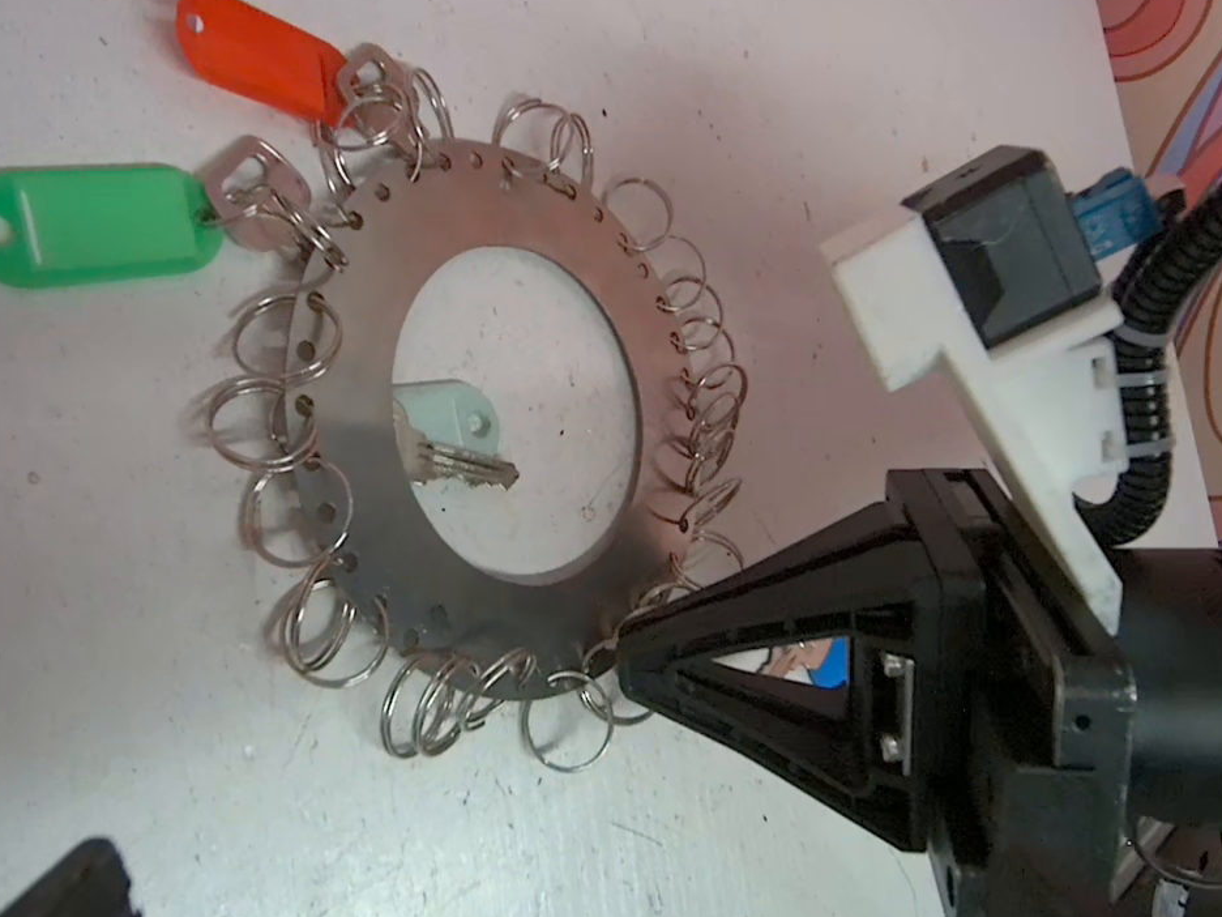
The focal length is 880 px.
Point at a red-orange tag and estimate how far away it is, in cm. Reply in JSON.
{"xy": [260, 54], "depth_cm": 20.0}
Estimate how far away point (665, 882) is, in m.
0.246
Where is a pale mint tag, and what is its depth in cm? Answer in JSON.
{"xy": [449, 426], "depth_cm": 22.6}
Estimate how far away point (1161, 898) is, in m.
0.416
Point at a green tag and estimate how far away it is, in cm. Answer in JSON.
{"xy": [90, 224], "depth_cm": 17.6}
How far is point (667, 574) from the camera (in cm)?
26.5
